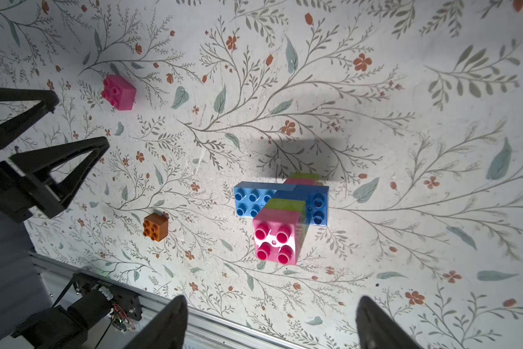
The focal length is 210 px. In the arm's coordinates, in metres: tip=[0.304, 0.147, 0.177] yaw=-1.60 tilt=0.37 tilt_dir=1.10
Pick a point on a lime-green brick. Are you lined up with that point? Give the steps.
Lime-green brick: at (313, 176)
Where the gripper would land: (315, 209)
Offset right in the picture ≈ -0.013 m
Offset up in the picture ≈ 0.012 m
Picture right, in the arm's axes = (cos(yaw), sin(yaw)) = (cos(-1.60), sin(-1.60)) = (-0.029, -1.000)
Picture up, in the arm's axes = (-sin(yaw), cos(yaw)) = (1.000, -0.029)
Move = offset right × picture right + offset up × picture up = -0.013 × (-0.029, -1.000) + 0.012 × (1.000, -0.029) = (0.012, 0.013) m
Goal = tip + move = (0.304, 0.147) + (0.012, 0.013) = (0.316, 0.160) m
Distance to move = √(0.012² + 0.013²) = 0.018 m
Lined up (within 0.02 m)? 0.018 < 0.02, so yes
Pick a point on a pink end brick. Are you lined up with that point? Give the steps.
Pink end brick: at (119, 91)
Where the gripper would land: (315, 209)
Offset right in the picture ≈ -0.270 m
Offset up in the picture ≈ 0.101 m
Picture right, in the arm's axes = (cos(yaw), sin(yaw)) = (cos(-1.60), sin(-1.60)) = (-0.029, -1.000)
Picture up, in the arm's axes = (-sin(yaw), cos(yaw)) = (1.000, -0.029)
Move = offset right × picture right + offset up × picture up = -0.270 × (-0.029, -1.000) + 0.101 × (1.000, -0.029) = (0.109, 0.267) m
Goal = tip + move = (0.304, 0.147) + (0.109, 0.267) = (0.413, 0.414) m
Distance to move = √(0.109² + 0.267²) = 0.288 m
Lined up (within 0.02 m)? 0.288 ≥ 0.02, so no
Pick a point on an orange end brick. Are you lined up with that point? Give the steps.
Orange end brick: at (155, 225)
Where the gripper would land: (315, 209)
Offset right in the picture ≈ -0.258 m
Offset up in the picture ≈ -0.084 m
Picture right, in the arm's axes = (cos(yaw), sin(yaw)) = (cos(-1.60), sin(-1.60)) = (-0.029, -1.000)
Picture up, in the arm's axes = (-sin(yaw), cos(yaw)) = (1.000, -0.029)
Move = offset right × picture right + offset up × picture up = -0.258 × (-0.029, -1.000) + (-0.084) × (1.000, -0.029) = (-0.077, 0.260) m
Goal = tip + move = (0.304, 0.147) + (-0.077, 0.260) = (0.227, 0.407) m
Distance to move = √((-0.077)² + 0.260²) = 0.271 m
Lined up (within 0.02 m)? 0.271 ≥ 0.02, so no
